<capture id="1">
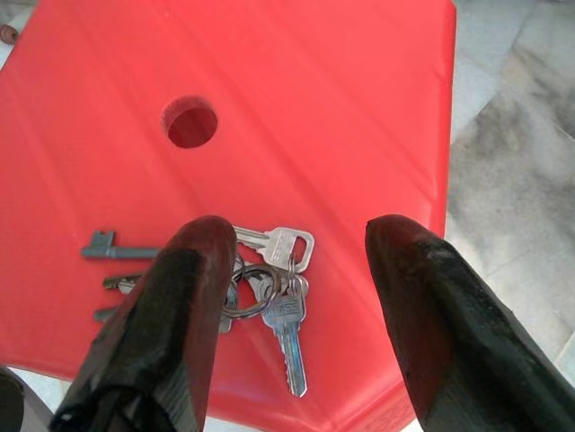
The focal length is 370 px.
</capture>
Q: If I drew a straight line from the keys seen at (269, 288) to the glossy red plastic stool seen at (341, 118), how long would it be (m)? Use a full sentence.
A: A string stretched from the keys seen at (269, 288) to the glossy red plastic stool seen at (341, 118) would measure 0.086 m.
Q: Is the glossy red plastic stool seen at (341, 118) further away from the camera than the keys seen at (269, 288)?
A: yep
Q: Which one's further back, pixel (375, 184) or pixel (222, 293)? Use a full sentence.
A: Comparing pixel (375, 184) with pixel (222, 293), the object at greater depth is pixel (375, 184).
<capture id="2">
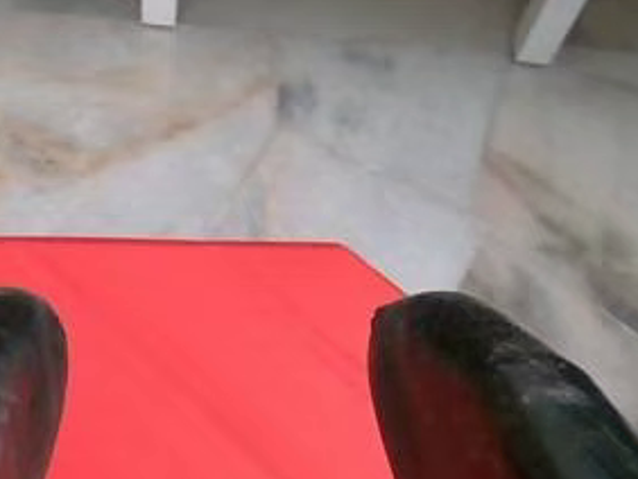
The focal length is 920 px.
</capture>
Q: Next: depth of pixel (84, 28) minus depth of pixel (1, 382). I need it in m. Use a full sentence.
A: From the camera, pixel (84, 28) is more distant than pixel (1, 382) by 0.916 m.
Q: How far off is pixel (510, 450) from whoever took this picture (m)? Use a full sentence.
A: Along the camera's viewing axis, pixel (510, 450) is 0.070 m out.
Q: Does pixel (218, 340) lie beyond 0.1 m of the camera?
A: yep
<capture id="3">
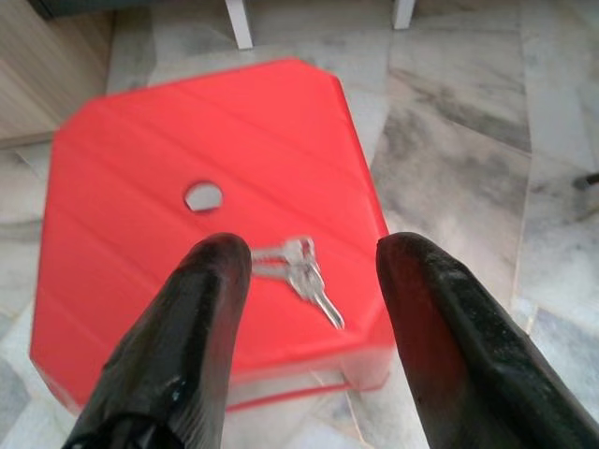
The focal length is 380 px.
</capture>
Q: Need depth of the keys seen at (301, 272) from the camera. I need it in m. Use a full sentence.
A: The keys seen at (301, 272) is at a depth of 0.259 m.
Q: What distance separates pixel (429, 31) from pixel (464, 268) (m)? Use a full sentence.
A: Pixel (429, 31) and pixel (464, 268) sit about 1.074 m from each other.
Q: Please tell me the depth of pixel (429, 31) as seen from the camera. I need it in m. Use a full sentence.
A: The range from the camera to pixel (429, 31) is 0.970 m.
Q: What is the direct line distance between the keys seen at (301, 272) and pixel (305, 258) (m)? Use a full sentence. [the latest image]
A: The distance separating the keys seen at (301, 272) and pixel (305, 258) is roughly 0.011 m.
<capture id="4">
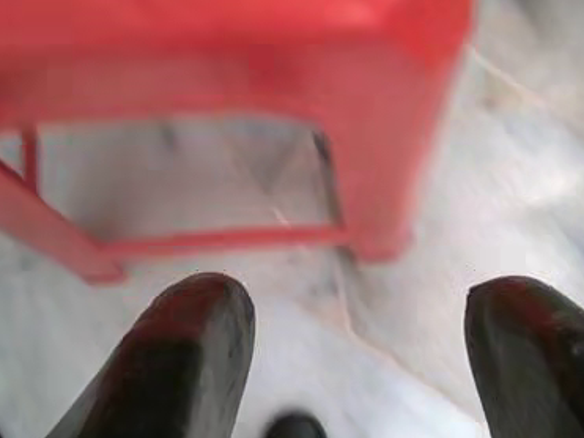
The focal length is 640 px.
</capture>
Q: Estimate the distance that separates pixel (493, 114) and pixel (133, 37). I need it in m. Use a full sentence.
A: Going straight from pixel (493, 114) to pixel (133, 37) covers 0.533 m.
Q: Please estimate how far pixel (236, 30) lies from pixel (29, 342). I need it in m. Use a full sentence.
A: The estimated distance from pixel (29, 342) to pixel (236, 30) is 0.537 m.
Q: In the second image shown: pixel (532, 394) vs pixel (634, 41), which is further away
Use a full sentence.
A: Checking pixel (532, 394) against pixel (634, 41), the farther from the camera turns out to be pixel (634, 41).
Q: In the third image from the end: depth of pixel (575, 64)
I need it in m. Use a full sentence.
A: Pixel (575, 64) is at a depth of 1.064 m.
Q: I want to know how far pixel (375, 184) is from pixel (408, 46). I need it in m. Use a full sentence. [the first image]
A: The direct distance between pixel (375, 184) and pixel (408, 46) works out to 0.080 m.
